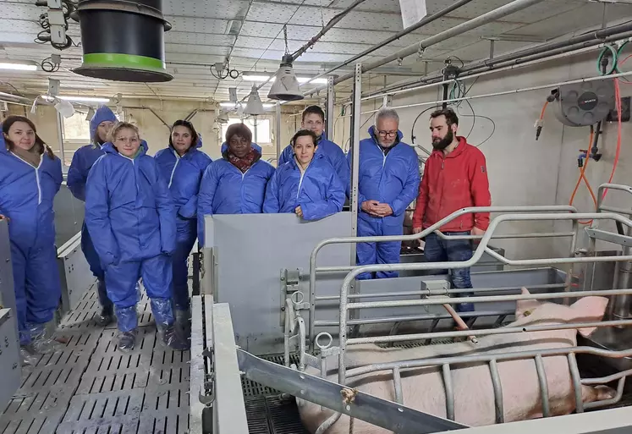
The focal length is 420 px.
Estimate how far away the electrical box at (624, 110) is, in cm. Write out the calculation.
Edges: (607, 116), (630, 115)
Real size: about 19.5 cm
Size in the image = sqrt((630 - 607)^2 + (116 - 115)^2) = 23 px
Distance from the camera = focal length * real size / size in the image = 420 * 19.5 / 23 = 356.1 cm
